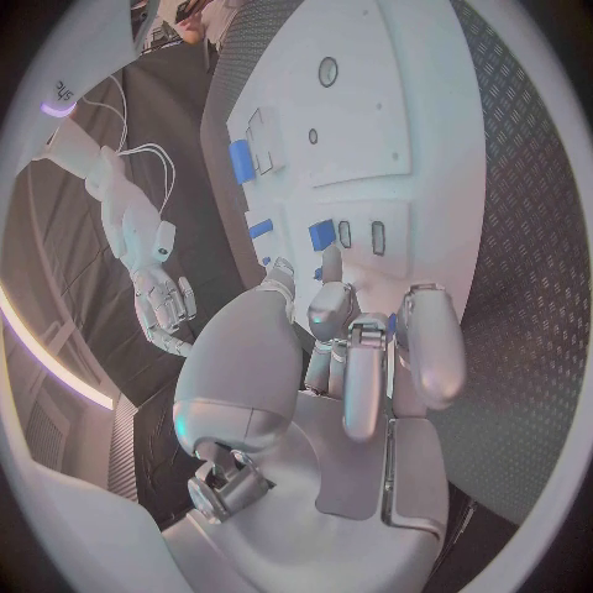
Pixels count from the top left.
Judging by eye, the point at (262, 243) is 0.323 m from the camera.
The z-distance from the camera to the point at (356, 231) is 0.145 m.
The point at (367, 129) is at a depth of 0.093 m.
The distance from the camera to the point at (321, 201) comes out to 0.172 m.
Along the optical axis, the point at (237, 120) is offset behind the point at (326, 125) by 0.114 m.
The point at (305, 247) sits 0.232 m from the camera.
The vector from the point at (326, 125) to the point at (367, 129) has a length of 0.042 m.
